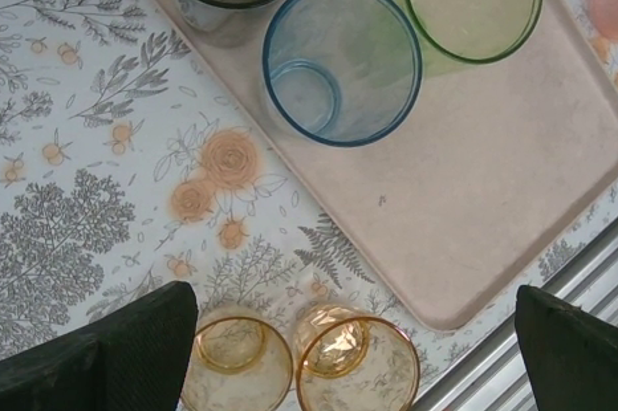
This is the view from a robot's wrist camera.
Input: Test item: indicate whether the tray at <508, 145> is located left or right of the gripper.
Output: The answer is right.
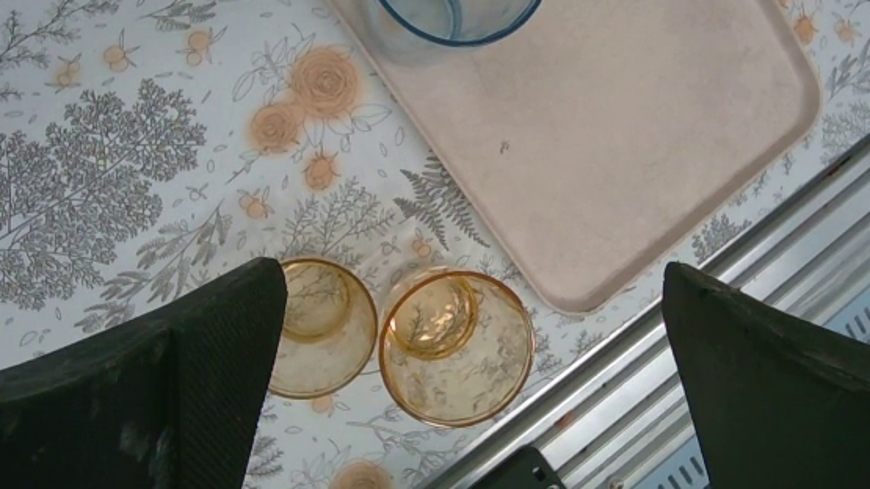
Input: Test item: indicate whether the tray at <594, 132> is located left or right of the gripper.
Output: The answer is right.
